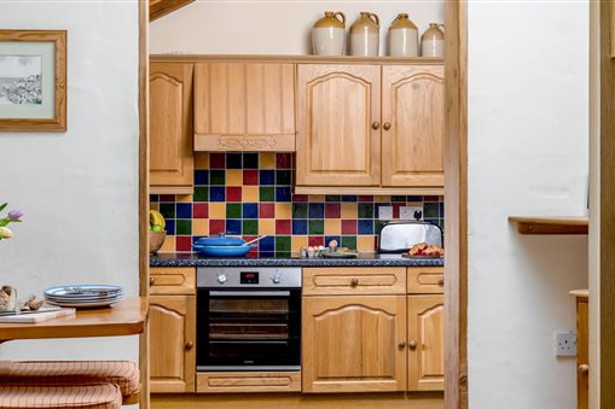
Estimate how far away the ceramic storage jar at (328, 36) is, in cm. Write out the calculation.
Edges: (328, 11), (328, 56)
Real span ≈ 25.9 cm
Span in the image = 56 - 11 = 45 px
Focal length ≈ 1020 px
Distance from the camera = focal length × real span / span in the image = 1020 × 25.9 / 45 = 587.1 cm
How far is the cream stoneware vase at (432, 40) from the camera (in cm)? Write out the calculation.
Edges: (432, 23), (432, 57)
Real span ≈ 20.4 cm
Span in the image = 57 - 23 = 34 px
Distance from the camera = focal length × real span / span in the image = 1020 × 20.4 / 34 = 612.0 cm
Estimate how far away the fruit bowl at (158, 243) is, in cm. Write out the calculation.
Edges: (154, 231), (154, 254)
Real span ≈ 12.5 cm
Span in the image = 254 - 231 = 23 px
Distance from the camera = focal length × real span / span in the image = 1020 × 12.5 / 23 = 554.3 cm
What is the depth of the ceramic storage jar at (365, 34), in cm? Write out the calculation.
Edges: (364, 11), (364, 56)
Real span ≈ 26.2 cm
Span in the image = 56 - 11 = 45 px
Distance from the camera = focal length × real span / span in the image = 1020 × 26.2 / 45 = 593.9 cm
